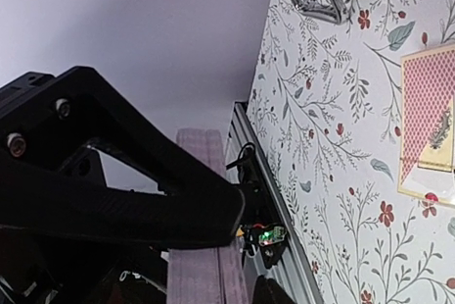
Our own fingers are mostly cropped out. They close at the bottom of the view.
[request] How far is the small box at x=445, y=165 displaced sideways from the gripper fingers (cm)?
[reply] 14.7 cm right
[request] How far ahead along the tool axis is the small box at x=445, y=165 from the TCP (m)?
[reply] 0.059 m
